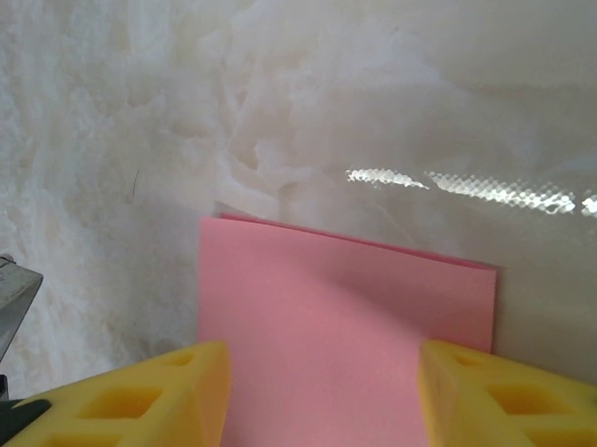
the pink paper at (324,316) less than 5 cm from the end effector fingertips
Yes.
